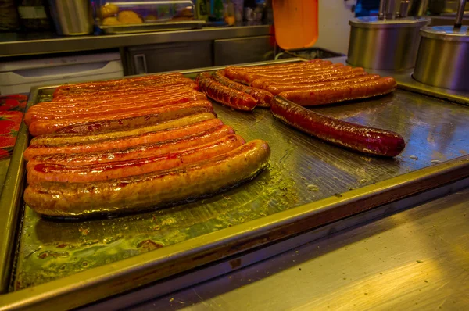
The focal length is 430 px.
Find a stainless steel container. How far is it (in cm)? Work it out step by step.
Position in the image: (384, 42)
Endpoints: (349, 48), (419, 37)
Size in pixels = sqrt((419 - 349)^2 + (48 - 37)^2) = 71 px
Real size ≈ 14.1 cm
Depth = focal length * real size / size in pixels = 430 * 14.1 / 71 = 85.4 cm
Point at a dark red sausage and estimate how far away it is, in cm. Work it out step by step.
Position in the image: (338, 130)
Endpoints: (271, 108), (401, 150)
Size in pixels = sqrt((401 - 271)^2 + (150 - 108)^2) = 137 px
Real size ≈ 17.1 cm
Depth = focal length * real size / size in pixels = 430 * 17.1 / 137 = 53.7 cm
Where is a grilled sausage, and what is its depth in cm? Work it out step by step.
Position in the image: (148, 184)
Endpoints: (29, 205), (266, 163)
Size in pixels = sqrt((266 - 29)^2 + (205 - 163)^2) = 241 px
Real size ≈ 24.4 cm
Depth = focal length * real size / size in pixels = 430 * 24.4 / 241 = 43.5 cm
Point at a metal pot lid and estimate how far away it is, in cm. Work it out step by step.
Position in the image: (388, 22)
Endpoints: (349, 23), (429, 22)
Size in pixels = sqrt((429 - 349)^2 + (23 - 22)^2) = 80 px
Real size ≈ 15.6 cm
Depth = focal length * real size / size in pixels = 430 * 15.6 / 80 = 83.8 cm
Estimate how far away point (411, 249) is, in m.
0.428
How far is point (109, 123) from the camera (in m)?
0.553
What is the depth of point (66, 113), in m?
0.575
